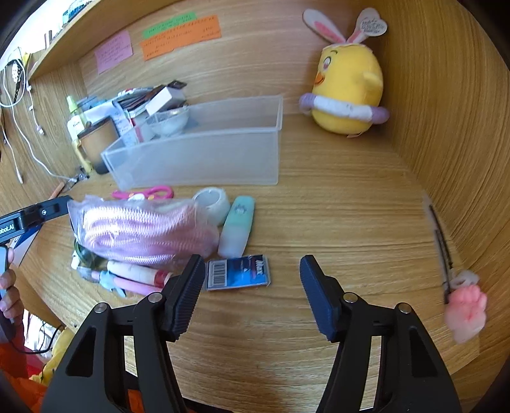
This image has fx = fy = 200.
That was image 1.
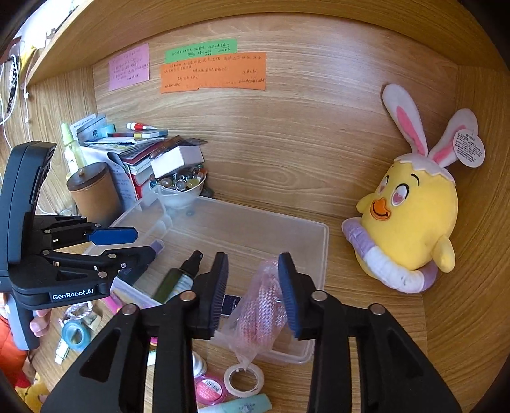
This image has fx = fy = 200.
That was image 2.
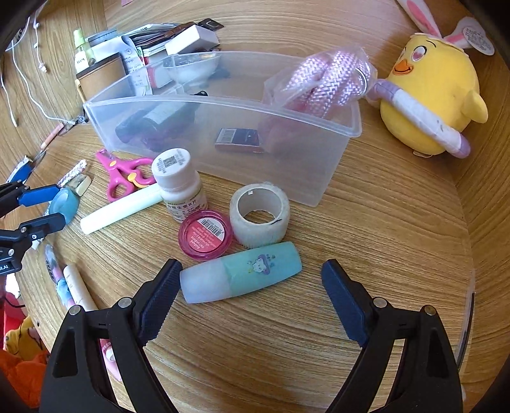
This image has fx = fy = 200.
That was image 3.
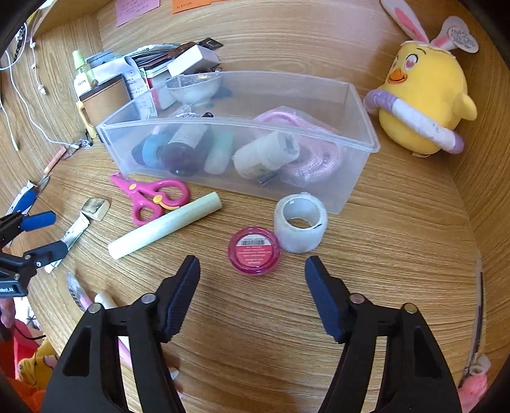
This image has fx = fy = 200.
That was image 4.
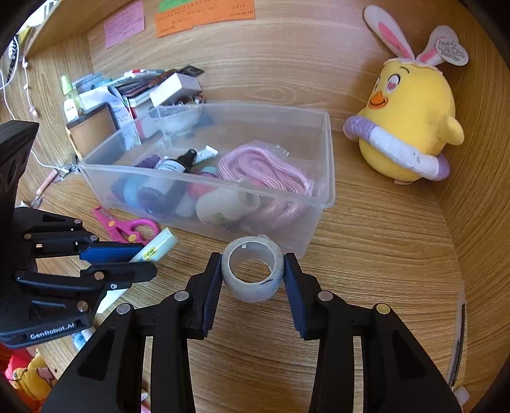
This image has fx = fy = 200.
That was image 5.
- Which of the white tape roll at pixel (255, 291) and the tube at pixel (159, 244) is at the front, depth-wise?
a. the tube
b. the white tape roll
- b
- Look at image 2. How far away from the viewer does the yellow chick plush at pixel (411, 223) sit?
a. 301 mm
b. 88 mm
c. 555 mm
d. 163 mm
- d
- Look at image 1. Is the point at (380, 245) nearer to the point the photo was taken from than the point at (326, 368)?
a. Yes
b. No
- b
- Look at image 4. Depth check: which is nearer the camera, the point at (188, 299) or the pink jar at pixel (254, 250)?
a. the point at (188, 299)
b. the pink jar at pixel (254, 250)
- a
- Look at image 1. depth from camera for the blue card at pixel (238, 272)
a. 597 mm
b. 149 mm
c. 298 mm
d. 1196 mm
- b
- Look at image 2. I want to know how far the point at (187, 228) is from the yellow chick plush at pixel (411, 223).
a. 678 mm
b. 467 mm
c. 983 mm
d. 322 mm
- d
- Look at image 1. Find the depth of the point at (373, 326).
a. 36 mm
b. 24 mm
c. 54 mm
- c
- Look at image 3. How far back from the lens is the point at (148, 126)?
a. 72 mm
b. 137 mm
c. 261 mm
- b
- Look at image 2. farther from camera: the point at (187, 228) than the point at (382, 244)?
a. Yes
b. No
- a
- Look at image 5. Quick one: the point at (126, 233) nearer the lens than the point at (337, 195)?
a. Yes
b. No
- a
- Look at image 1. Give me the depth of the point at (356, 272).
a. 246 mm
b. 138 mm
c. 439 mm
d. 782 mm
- b
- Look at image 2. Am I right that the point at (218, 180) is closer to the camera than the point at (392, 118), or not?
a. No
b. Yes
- a
